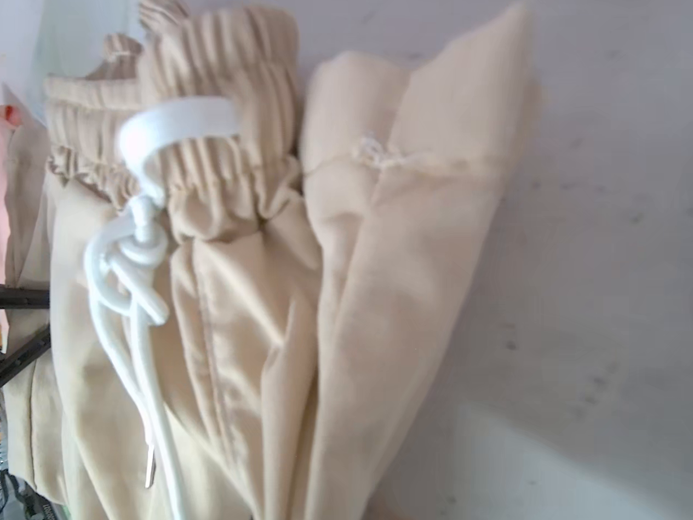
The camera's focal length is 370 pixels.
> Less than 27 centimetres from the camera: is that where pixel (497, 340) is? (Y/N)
Y.
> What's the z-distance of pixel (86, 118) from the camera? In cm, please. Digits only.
12.5
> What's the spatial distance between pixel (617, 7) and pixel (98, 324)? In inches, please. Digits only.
6.4
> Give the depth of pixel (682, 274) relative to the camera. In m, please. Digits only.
0.091
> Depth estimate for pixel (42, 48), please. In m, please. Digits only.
0.326
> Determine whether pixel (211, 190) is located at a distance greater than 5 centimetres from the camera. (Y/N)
Y.
